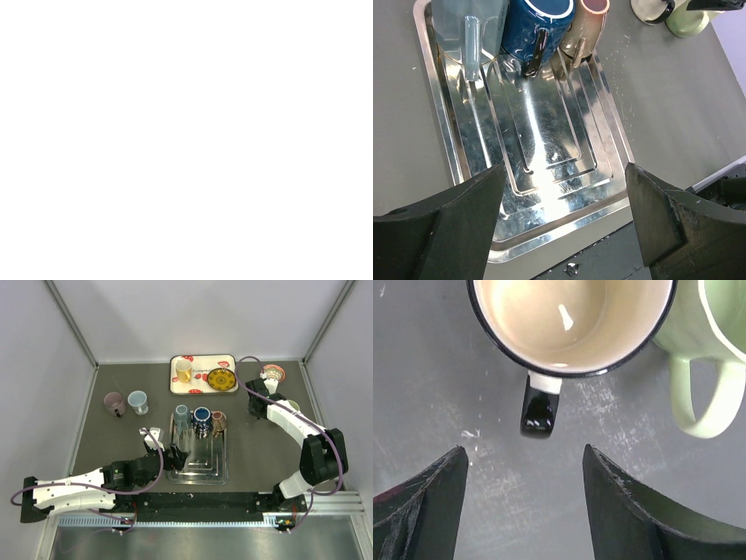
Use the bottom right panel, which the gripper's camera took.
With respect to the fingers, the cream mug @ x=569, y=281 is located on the right.
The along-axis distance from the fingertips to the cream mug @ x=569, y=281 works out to 12 cm.
